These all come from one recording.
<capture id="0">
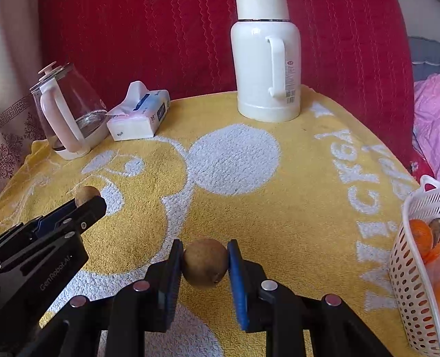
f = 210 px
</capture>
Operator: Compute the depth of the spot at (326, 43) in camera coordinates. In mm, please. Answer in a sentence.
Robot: The camera sees the spot at (326, 43) at a depth of 616 millimeters.
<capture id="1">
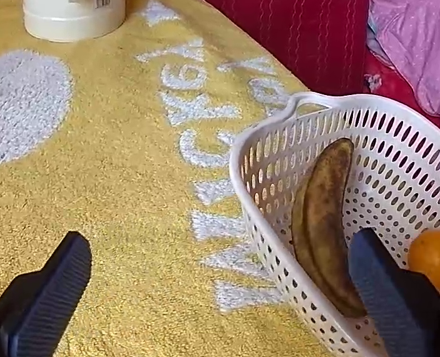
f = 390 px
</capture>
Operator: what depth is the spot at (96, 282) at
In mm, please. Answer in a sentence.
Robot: The spot at (96, 282) appears at a camera distance of 210 millimeters.
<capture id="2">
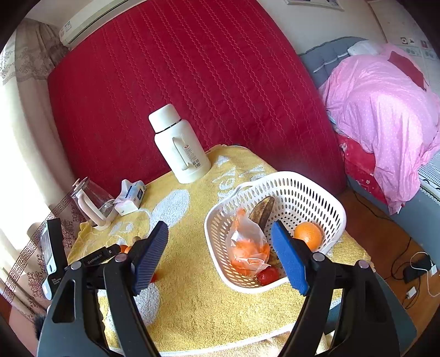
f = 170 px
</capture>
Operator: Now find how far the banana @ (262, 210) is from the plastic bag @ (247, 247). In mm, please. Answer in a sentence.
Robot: The plastic bag @ (247, 247) and the banana @ (262, 210) sit about 93 millimeters from each other.
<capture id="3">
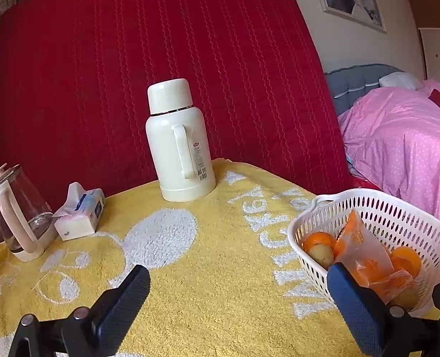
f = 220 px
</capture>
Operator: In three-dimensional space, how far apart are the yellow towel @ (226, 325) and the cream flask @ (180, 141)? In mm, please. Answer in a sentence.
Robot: The Euclidean distance from the yellow towel @ (226, 325) to the cream flask @ (180, 141) measures 289 millimeters.
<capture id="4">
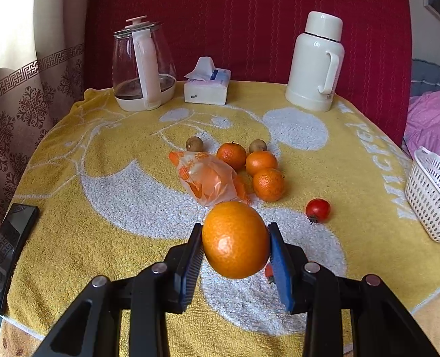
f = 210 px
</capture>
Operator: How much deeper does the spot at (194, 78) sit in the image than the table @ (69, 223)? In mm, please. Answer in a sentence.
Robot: The additional distance from the camera to the spot at (194, 78), beyond the table @ (69, 223), is 198 millimeters.
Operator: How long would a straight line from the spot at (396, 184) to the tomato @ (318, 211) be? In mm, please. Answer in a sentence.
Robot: Measured point to point, the spot at (396, 184) and the tomato @ (318, 211) are 208 millimeters apart.
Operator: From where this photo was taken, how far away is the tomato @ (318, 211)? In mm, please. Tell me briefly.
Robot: The scene depth at the tomato @ (318, 211) is 205 millimeters.
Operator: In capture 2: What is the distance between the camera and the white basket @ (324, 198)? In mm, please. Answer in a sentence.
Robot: The picture puts the white basket @ (324, 198) at a depth of 190 millimeters.
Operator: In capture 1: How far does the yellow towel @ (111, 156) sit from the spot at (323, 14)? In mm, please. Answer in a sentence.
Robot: Measured point to point, the spot at (323, 14) and the yellow towel @ (111, 156) are 893 millimeters apart.
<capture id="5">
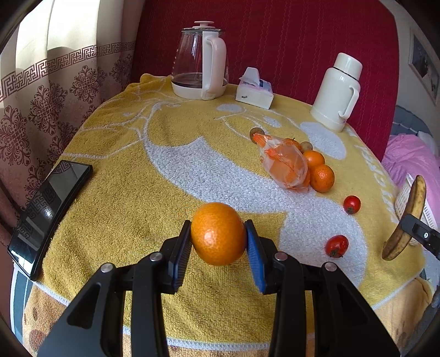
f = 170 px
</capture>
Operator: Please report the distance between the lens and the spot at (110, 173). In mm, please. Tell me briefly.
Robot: The spot at (110, 173) is at a depth of 179 millimeters.
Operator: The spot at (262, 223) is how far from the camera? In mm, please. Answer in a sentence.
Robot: The distance between the lens and the spot at (262, 223) is 171 millimeters.
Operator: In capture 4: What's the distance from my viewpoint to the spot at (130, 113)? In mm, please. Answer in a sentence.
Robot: From the lens, the spot at (130, 113) is about 404 millimeters away.
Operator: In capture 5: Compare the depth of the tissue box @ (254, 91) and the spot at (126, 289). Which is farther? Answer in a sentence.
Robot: Comparing the tissue box @ (254, 91) with the spot at (126, 289), the object at greater depth is the tissue box @ (254, 91).
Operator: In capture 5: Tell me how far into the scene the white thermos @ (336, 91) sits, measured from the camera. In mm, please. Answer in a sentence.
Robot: The camera sees the white thermos @ (336, 91) at a depth of 333 millimeters.
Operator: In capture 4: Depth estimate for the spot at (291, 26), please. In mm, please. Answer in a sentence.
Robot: The camera sees the spot at (291, 26) at a depth of 663 millimeters.
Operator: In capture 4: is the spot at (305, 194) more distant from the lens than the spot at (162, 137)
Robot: no
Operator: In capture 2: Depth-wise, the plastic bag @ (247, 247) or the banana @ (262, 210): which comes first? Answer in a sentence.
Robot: Checking the plastic bag @ (247, 247) against the banana @ (262, 210), the one with less depth is the plastic bag.
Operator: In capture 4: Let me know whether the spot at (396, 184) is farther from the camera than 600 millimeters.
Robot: no
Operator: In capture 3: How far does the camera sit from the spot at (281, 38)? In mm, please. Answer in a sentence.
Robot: Seen from the camera, the spot at (281, 38) lies at a depth of 944 millimeters.
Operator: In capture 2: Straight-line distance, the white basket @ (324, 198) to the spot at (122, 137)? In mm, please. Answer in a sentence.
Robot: The direct distance between the white basket @ (324, 198) and the spot at (122, 137) works out to 1012 millimeters.
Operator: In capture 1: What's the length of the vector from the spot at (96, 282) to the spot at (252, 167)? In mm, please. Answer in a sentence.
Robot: The 3D distance between the spot at (96, 282) and the spot at (252, 167) comes to 111 millimeters.
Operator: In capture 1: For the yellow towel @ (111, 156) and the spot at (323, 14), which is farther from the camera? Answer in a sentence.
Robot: Of the yellow towel @ (111, 156) and the spot at (323, 14), the more remote from the camera is the spot at (323, 14).
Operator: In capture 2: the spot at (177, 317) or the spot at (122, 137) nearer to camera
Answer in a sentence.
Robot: Depth-wise, of the spot at (177, 317) and the spot at (122, 137), the nearer is the spot at (177, 317).
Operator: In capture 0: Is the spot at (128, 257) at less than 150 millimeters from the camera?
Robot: no
